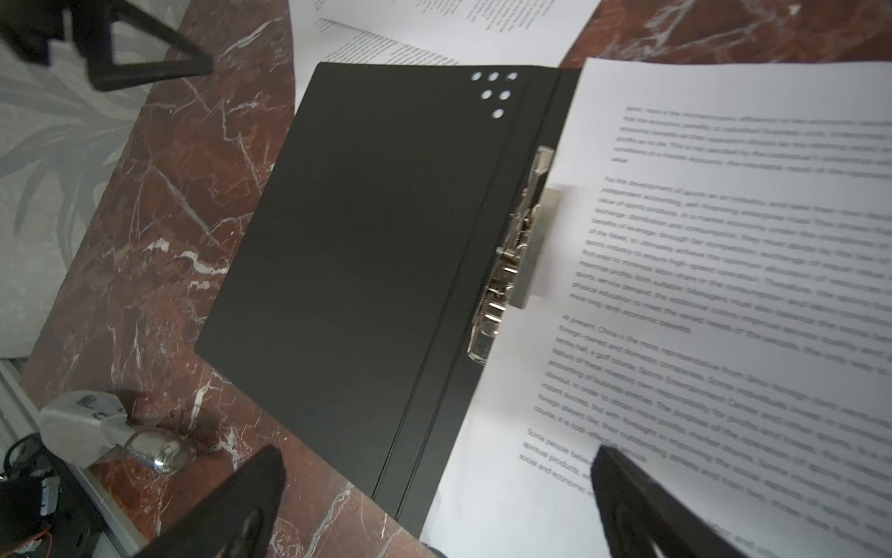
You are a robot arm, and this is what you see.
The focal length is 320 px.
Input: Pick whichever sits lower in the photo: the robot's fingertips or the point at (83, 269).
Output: the robot's fingertips
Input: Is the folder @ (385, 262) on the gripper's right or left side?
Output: left
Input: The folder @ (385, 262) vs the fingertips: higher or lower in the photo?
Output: higher
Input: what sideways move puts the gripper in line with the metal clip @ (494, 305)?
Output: 1.6 in to the right
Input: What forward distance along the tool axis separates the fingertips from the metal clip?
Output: 4.4 in
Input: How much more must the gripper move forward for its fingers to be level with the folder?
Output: 6.5 in
